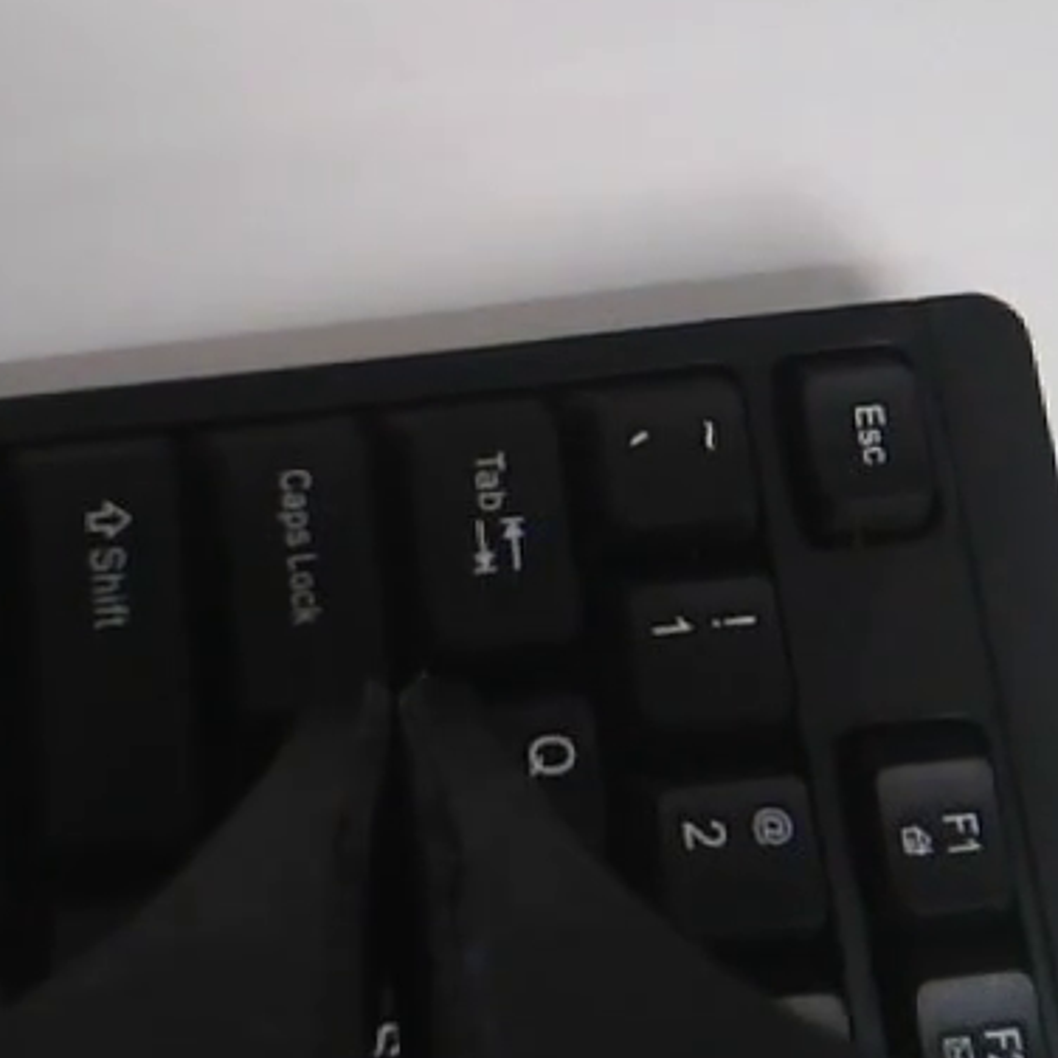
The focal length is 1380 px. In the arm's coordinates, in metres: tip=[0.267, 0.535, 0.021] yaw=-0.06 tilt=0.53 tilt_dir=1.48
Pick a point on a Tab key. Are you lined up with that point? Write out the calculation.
Tab key: at (496, 513)
Going straight down, the gripper lands at: (379, 825)
Offset right in the picture ~ 0.010 m
Offset up in the picture ~ 0.031 m
Picture right, in the arm's axes = (cos(yaw), sin(yaw)) = (cos(-0.06), sin(-0.06)) = (0.998, -0.060)
Picture up, in the arm's axes = (-sin(yaw), cos(yaw)) = (0.060, 0.998)
Move = offset right * picture right + offset up * picture up = 0.010 * (0.998, -0.060) + 0.031 * (0.060, 0.998) = (0.012, 0.030) m
New position = tip + move = (0.267, 0.535) + (0.012, 0.030) = (0.279, 0.565) m
Length of the move = sqrt(0.012**2 + 0.030**2) = 0.032 m
Lined up (within 0.02 m)? 0.032 >= 0.02, so no
